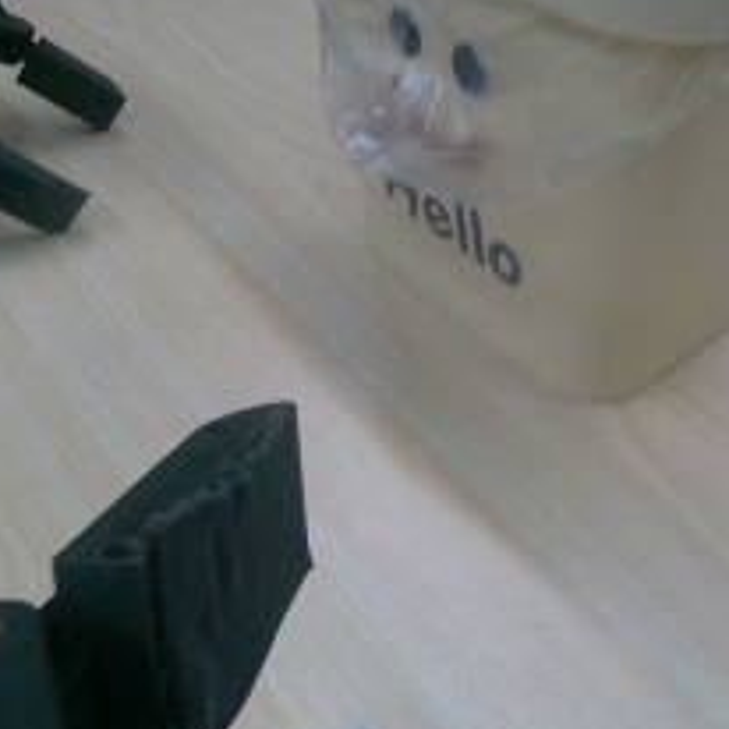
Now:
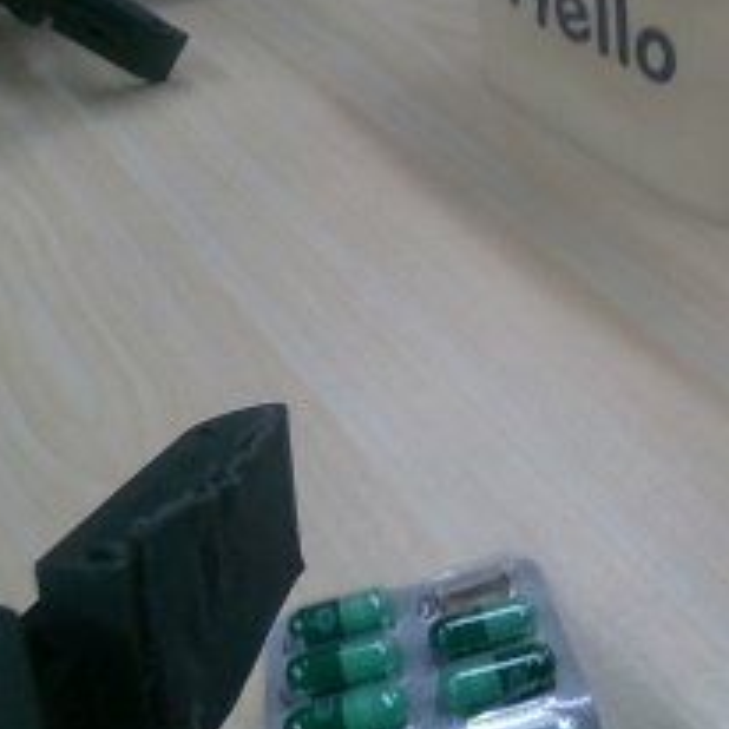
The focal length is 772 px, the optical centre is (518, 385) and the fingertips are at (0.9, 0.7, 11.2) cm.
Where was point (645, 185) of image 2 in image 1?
[505, 360]
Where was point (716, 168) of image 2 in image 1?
[560, 357]
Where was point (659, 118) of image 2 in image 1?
[512, 311]
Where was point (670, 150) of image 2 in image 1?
[522, 337]
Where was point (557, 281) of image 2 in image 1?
[418, 455]
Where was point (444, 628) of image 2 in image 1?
out of view
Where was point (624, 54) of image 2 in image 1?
[480, 257]
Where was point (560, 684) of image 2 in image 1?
out of view
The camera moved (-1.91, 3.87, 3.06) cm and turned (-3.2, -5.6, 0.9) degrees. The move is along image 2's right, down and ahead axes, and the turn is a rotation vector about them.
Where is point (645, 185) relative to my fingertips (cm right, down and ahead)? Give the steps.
Same point in image 1: (505, 360)
Lens distortion: small
With the camera's turn undone = (505, 360) rotated by (3.2, 5.6, -0.9) degrees = (580, 316)
Disparity in y = 316 - 185 = 131 px
Pixels from centre = 316 - 385 = -69 px
Depth = (focal length × move down - pixels from centre × move ahead) / disparity = (772 × 3.87 - (-69) × 3.06) / 131 = (2987.64 - (-211.14)) / 131 = 3198.78 / 131 = 24.4 cm
Right of the camera = (x - centre x) × depth / focal length = (645 - 518) × 24.4 / 772 = 4.0 cm
Down from the camera = (y - centre y) × depth / focal length = (185 - 385) × 24.4 / 772 = -6.3 cm
Offset = (right, down, depth) - fingertips = (4.0, -6.3, 24.4) - (0.9, 0.7, 11.2) = (3.1, -7.0, 13.2) cm
Would the fingertips close on that exact spot? no
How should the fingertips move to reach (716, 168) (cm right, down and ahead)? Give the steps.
Same point in image 1: (560, 357)
Lens distortion: small
With the camera's turn undone = (560, 357) rotated by (3.2, 5.6, -0.9) degrees = (636, 312)
Disparity in y = 312 - 168 = 144 px
Pixels from centre = 312 - 385 = -73 px
Depth = (focal length × move down - pixels from centre × move ahead) / disparity = (772 × 3.87 - (-73) × 3.06) / 144 = (2987.64 - (-223.38)) / 144 = 3211.02 / 144 = 22.3 cm
Right of the camera = (x - centre x) × depth / focal length = (716 - 518) × 22.3 / 772 = 5.7 cm
Down from the camera = (y - centre y) × depth / focal length = (168 - 385) × 22.3 / 772 = -6.3 cm
Offset = (right, down, depth) - fingertips = (5.7, -6.3, 22.3) - (0.9, 0.7, 11.2) = (4.8, -7.0, 11.1) cm
Would the fingertips close on that exact spot? no
